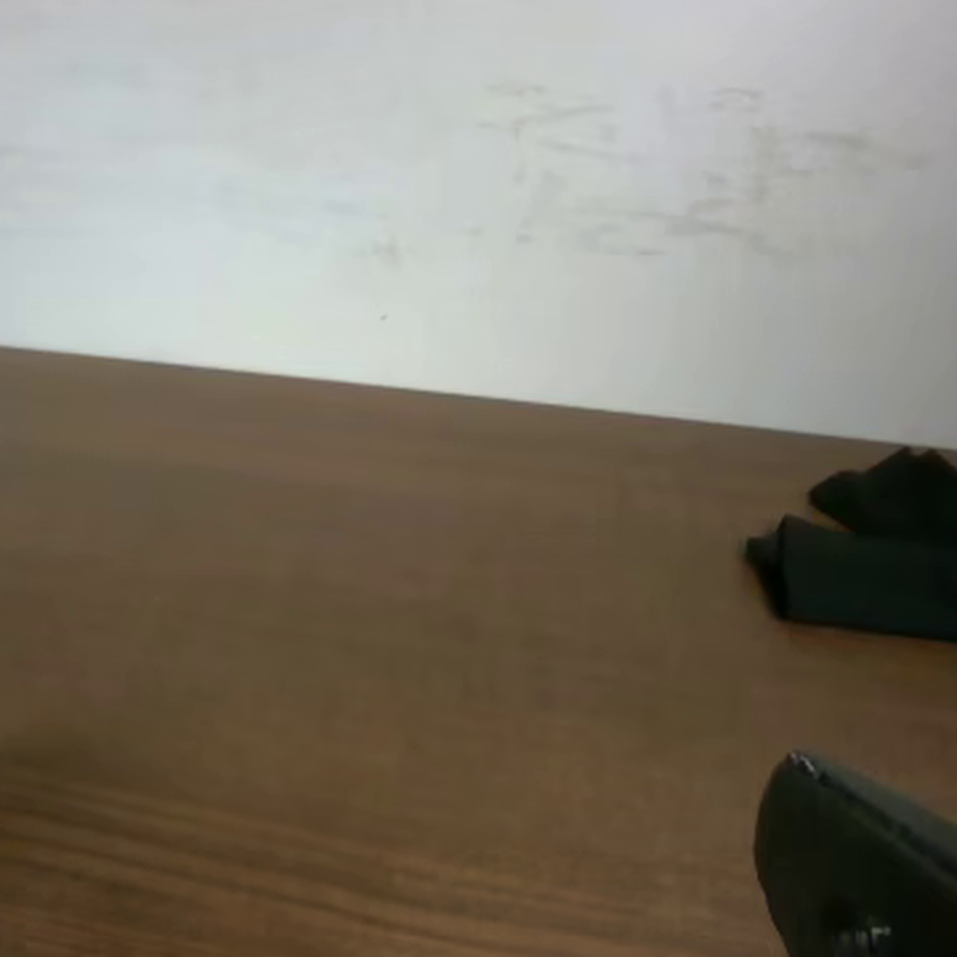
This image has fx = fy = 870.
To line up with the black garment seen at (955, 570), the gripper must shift right.
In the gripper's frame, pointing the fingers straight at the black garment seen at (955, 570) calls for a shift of 0.284m to the right and 0.141m down.
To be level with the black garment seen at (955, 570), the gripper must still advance 0.285m.
